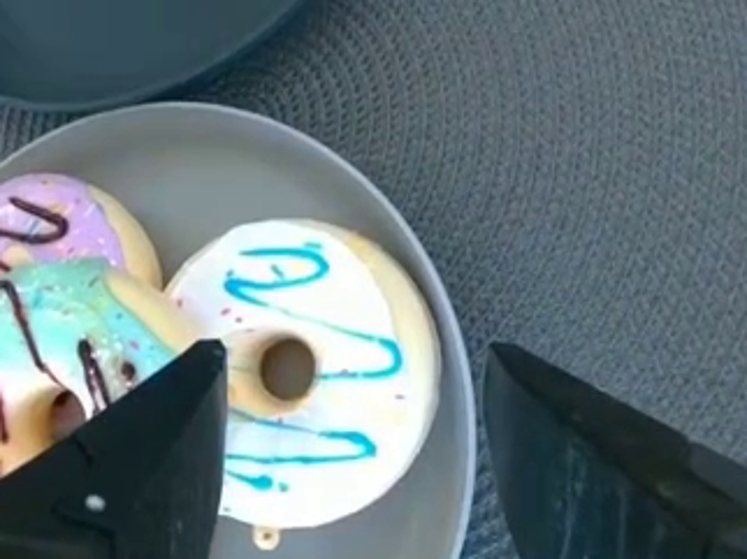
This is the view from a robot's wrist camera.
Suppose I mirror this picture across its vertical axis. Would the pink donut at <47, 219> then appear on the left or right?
Right
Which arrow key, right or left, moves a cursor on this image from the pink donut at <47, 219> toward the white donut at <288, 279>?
Right
